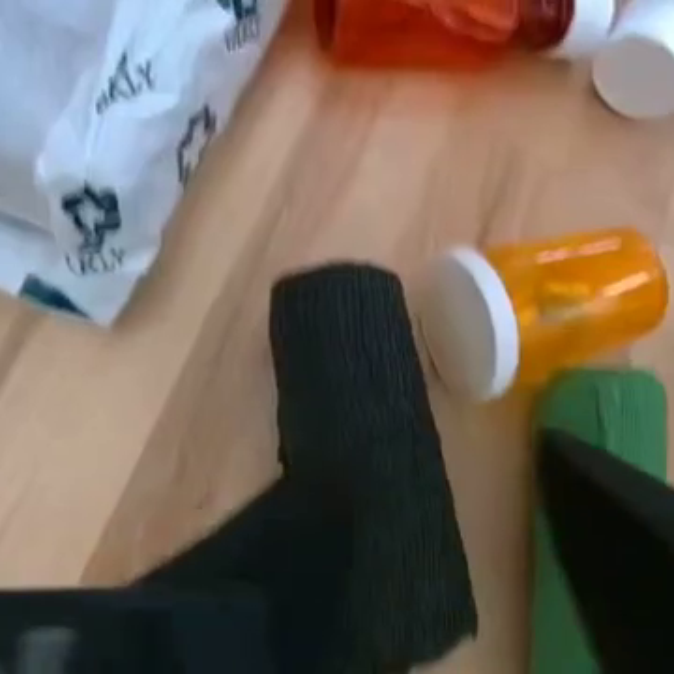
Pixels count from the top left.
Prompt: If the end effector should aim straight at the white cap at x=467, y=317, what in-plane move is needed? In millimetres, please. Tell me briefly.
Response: Approximately 11 mm right and 7 mm up.

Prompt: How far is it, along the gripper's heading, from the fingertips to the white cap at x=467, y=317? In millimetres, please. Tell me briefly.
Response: About 57 mm.

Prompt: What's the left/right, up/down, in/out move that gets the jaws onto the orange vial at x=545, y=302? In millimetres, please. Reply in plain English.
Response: 33 mm right, 10 mm up and 61 mm forward to reach the orange vial at x=545, y=302.

